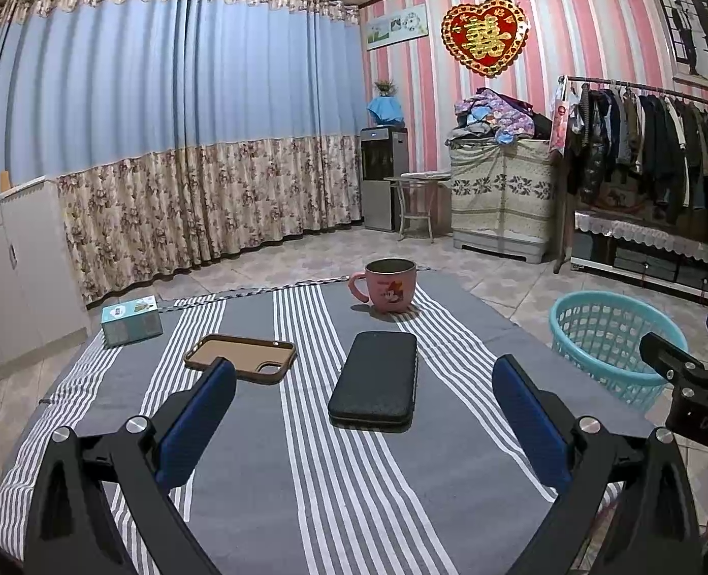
quick q: the teal tissue box at (131, 321) under 0.7 metres from the cam?

Yes

In this photo, does the pink mug at (388, 286) lie less than 0.96 metres from the point the shot was taken from?

Yes

Range to the black phone at (375, 381)? A rough figure will do.

0.32 metres

Tell me if the brown phone case at (240, 358) is nearer to the camera than 0.24 metres.

No

Out of the grey striped table cloth at (312, 482) and the spot at (547, 105), which is closer in?

The grey striped table cloth at (312, 482)

